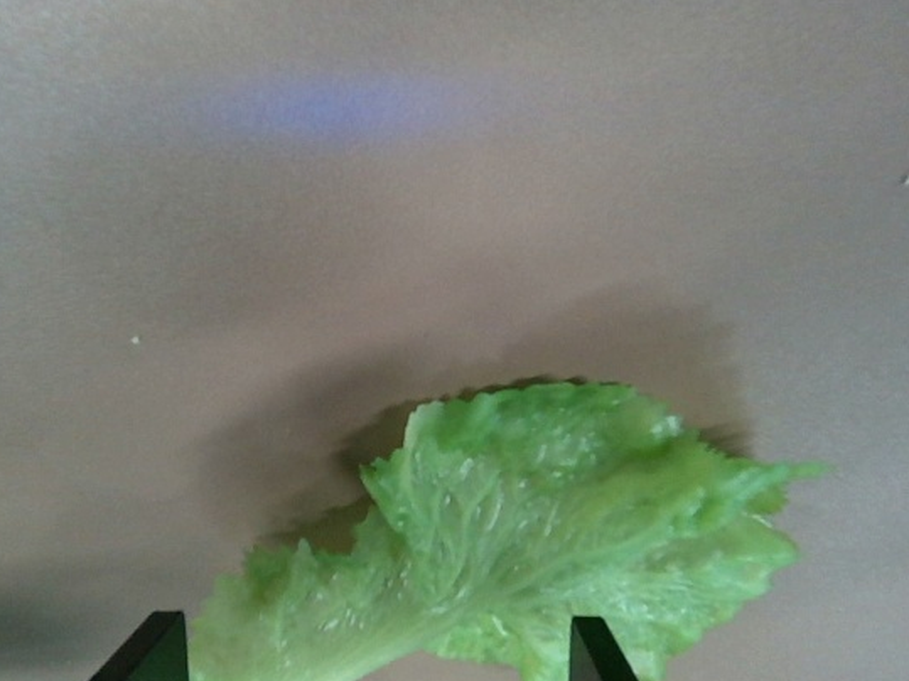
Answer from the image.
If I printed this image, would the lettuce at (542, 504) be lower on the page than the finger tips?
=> No.
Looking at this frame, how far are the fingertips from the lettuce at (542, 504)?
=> I estimate 5.1 cm.
